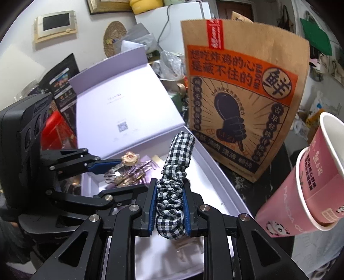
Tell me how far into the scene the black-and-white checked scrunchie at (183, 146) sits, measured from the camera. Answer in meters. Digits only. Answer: 0.117
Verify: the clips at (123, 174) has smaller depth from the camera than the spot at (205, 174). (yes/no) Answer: yes
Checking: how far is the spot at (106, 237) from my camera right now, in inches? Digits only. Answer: 2.5
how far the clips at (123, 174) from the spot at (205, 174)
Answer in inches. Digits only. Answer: 5.7
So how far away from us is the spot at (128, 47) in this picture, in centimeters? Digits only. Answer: 36.9
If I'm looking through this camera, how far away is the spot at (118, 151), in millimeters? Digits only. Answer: 230
